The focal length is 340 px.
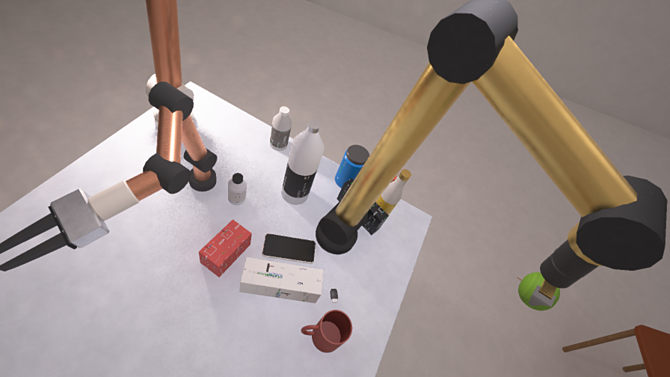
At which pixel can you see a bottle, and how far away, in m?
(237,189), 0.971 m

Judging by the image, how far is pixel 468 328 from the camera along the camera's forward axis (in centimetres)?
185.5

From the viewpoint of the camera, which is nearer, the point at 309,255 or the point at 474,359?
the point at 309,255

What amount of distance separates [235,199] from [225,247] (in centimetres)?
17.8

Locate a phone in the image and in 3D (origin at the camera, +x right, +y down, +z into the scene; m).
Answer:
(289, 248), at (-0.132, 0.172, 0.985)

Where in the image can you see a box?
(225, 247)

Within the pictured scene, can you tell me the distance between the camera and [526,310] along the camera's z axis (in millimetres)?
2008

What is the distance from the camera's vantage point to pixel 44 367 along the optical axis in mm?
707

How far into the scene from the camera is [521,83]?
18.52 inches

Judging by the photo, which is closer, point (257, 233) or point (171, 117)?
point (171, 117)

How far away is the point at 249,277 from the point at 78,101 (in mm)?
1942

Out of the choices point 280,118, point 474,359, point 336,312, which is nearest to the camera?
point 336,312

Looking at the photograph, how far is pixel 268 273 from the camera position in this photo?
33.98 inches

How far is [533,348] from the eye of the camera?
1.881 meters

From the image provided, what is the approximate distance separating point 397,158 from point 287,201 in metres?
0.490

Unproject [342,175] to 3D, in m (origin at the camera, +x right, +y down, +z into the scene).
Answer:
(0.023, -0.043, 1.119)

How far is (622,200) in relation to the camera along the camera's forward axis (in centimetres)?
47.0

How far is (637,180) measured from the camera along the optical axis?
0.503 m

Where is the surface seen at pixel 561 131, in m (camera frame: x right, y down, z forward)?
(0.310, -0.078, 0.470)

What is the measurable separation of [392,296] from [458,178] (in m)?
1.725
